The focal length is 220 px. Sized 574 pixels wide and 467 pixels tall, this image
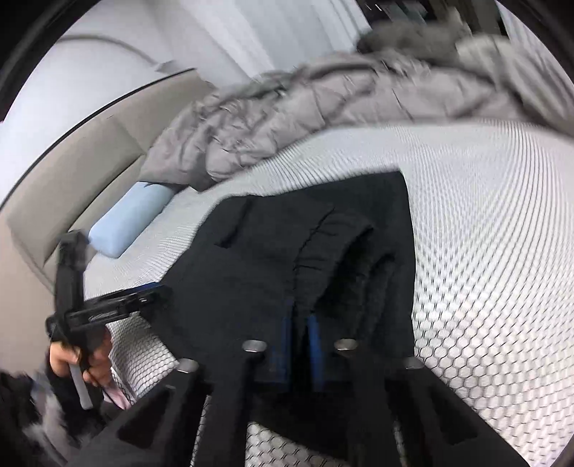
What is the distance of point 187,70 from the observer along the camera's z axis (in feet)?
5.25

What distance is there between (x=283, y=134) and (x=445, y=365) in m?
0.66

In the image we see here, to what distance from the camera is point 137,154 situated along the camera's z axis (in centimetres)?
114.4

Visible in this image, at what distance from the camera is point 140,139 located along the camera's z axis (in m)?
1.18

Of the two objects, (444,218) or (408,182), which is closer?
(444,218)

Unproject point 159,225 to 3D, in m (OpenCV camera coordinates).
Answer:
(-0.454, -0.032, 0.681)

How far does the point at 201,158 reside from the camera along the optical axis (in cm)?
76.8

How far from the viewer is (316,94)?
56.3cm

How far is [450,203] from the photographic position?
21.2cm

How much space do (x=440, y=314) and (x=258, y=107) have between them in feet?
2.97

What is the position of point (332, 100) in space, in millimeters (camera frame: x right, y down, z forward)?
(128, -391, 544)

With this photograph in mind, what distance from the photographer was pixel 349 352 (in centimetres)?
7.2

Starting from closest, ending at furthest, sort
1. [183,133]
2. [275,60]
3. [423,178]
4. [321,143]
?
1. [423,178]
2. [321,143]
3. [183,133]
4. [275,60]

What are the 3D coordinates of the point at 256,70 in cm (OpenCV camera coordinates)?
(-31.4, -162.0, 172.0)

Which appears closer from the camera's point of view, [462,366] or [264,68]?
[462,366]

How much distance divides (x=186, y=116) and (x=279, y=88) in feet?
1.50

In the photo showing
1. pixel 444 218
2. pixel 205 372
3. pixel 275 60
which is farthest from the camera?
pixel 275 60

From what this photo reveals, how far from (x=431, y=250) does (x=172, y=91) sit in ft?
6.92

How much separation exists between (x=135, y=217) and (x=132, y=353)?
668mm

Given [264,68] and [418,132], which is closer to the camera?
[418,132]

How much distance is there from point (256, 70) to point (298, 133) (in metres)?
1.76

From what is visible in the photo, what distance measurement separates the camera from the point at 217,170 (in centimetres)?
66.9

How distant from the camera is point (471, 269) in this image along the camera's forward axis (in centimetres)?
14.7
